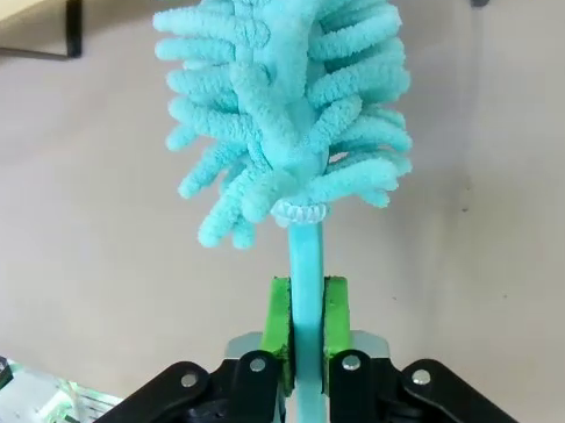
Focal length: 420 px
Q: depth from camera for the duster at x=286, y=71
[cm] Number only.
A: 10.0
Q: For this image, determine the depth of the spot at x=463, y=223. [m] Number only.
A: 0.338
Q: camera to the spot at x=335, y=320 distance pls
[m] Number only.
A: 0.120
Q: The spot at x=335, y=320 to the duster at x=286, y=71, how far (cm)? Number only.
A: 7.1
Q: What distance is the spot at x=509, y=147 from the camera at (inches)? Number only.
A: 12.3
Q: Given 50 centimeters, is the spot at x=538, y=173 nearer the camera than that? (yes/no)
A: yes
